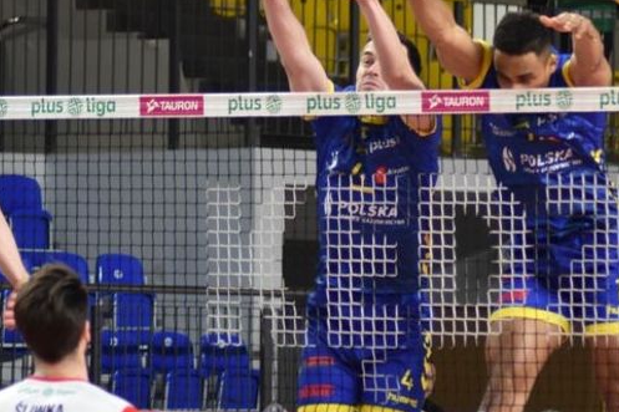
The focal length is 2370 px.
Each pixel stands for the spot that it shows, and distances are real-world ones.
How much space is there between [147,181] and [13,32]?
239 centimetres

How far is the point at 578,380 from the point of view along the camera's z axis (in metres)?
18.9

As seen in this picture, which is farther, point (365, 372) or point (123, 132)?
point (123, 132)

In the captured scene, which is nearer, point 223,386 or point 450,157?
point 223,386

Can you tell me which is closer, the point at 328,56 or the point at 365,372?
the point at 365,372

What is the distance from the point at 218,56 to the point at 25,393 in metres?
13.1

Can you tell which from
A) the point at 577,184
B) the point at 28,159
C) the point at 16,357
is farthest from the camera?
the point at 28,159

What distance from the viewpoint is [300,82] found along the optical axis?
33.1 ft

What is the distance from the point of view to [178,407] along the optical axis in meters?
16.1

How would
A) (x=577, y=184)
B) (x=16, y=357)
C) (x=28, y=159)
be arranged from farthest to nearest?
(x=28, y=159)
(x=16, y=357)
(x=577, y=184)

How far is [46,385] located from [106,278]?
10.4 m

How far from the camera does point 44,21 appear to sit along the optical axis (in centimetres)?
1957

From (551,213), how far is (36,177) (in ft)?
28.6

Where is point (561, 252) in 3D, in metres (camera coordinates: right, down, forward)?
(1.01, 0.18, 9.54)

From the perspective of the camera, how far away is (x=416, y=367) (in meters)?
9.77

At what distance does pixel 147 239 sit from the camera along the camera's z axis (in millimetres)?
17896

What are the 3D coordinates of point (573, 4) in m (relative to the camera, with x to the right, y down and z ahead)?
(2.17, -1.66, 19.54)

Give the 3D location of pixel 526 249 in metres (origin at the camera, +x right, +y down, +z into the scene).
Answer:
(0.88, 0.18, 9.62)

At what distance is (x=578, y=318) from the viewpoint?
9594 mm

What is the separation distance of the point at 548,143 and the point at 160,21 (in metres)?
10.3

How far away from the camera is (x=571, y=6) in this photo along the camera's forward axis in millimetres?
19680

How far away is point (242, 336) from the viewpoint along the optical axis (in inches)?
683

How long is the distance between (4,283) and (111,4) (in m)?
5.73
